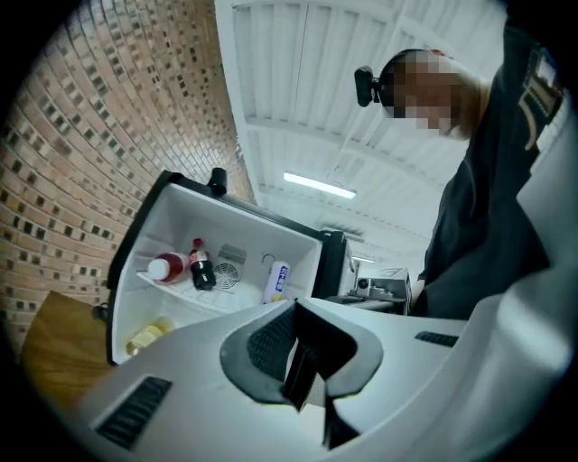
- From point 329,164, how far is the can at pixel 278,281?
- roughly 2.35 m
- From the red bottle at pixel 166,266, how far is the dark cola bottle at pixel 200,268?
- roughly 0.10 m
- From point 396,139, how far is point 352,185?
- roughly 1.18 m
- From point 329,118, how far is point 405,169?
- roughly 1.42 m
